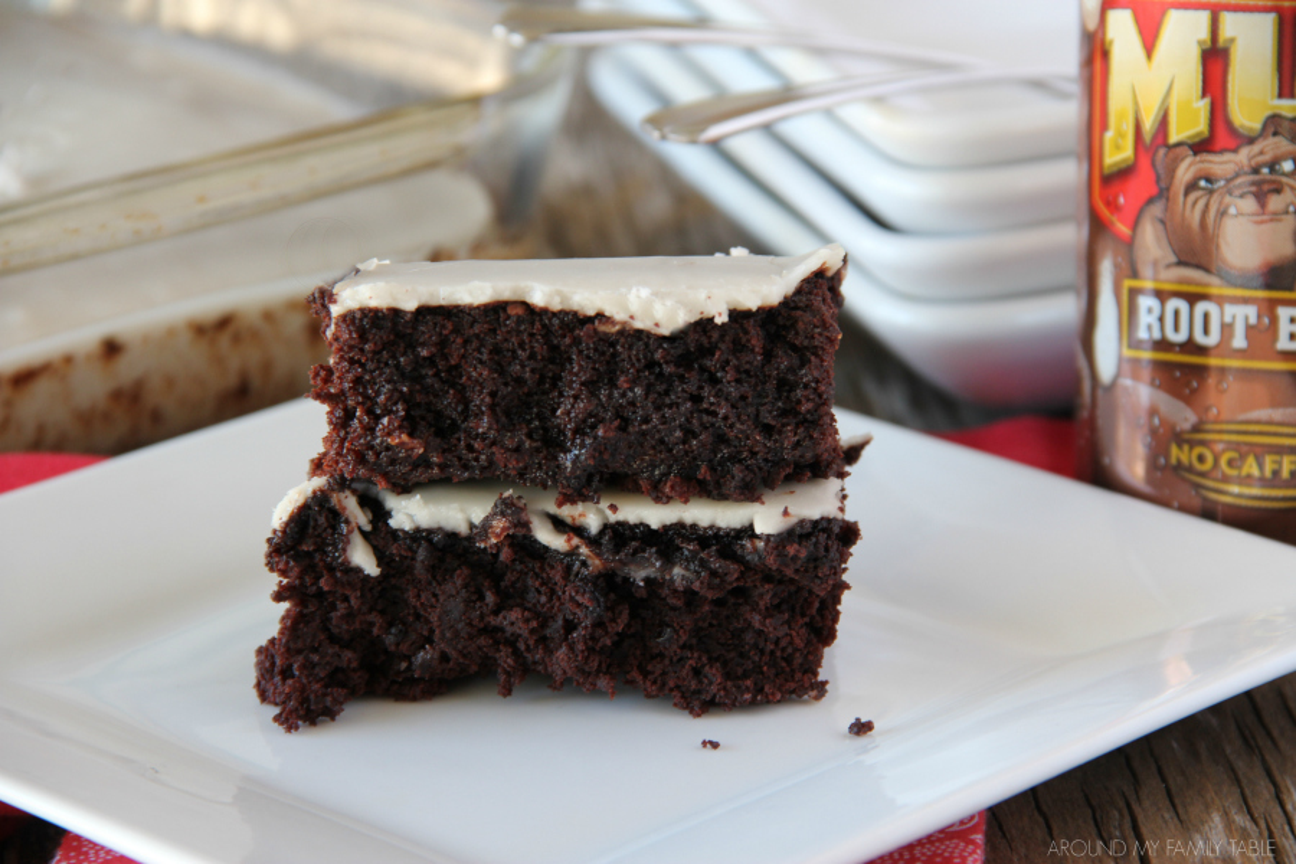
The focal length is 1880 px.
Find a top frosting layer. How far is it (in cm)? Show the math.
Pixel: (592, 287)
Endpoints: (333, 291), (843, 261)
Size in the image = √((843 - 333)² + (291 - 261)²) = 511 px
Actual size ≈ 6.1 cm
Depth = focal length × actual size / size in the image = 1880 × 6.1 / 511 = 22.4 cm
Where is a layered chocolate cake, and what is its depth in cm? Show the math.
Pixel: (568, 484)
Endpoints: (270, 553), (835, 428)
Size in the image = √((835 - 270)² + (553 - 428)²) = 579 px
Actual size ≈ 7.2 cm
Depth = focal length × actual size / size in the image = 1880 × 7.2 / 579 = 23.4 cm
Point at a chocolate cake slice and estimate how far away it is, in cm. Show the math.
Pixel: (550, 595)
Endpoints: (274, 595), (844, 586)
Size in the image = √((844 - 274)² + (595 - 586)²) = 570 px
Actual size ≈ 7.2 cm
Depth = focal length × actual size / size in the image = 1880 × 7.2 / 570 = 23.7 cm
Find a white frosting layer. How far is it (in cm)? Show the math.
Pixel: (589, 517)
Endpoints: (274, 513), (844, 509)
Size in the image = √((844 - 274)² + (513 - 509)²) = 570 px
Actual size ≈ 7.1 cm
Depth = focal length × actual size / size in the image = 1880 × 7.1 / 570 = 23.4 cm
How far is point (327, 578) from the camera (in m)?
0.236
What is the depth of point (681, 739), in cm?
22.7
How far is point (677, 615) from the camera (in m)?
0.237
